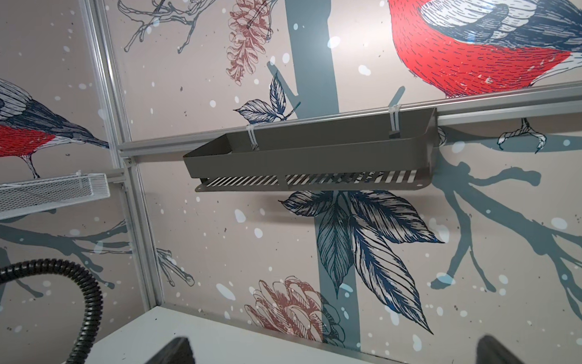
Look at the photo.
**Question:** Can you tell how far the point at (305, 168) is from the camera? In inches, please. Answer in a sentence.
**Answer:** The estimated depth of the point at (305, 168) from the camera is 15 in.

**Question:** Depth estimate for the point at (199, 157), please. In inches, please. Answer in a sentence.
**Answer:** From the viewpoint of this photo, the point at (199, 157) is 19 in away.

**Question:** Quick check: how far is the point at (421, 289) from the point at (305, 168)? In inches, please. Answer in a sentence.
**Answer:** distance from the point at (421, 289) to the point at (305, 168) is roughly 12 in

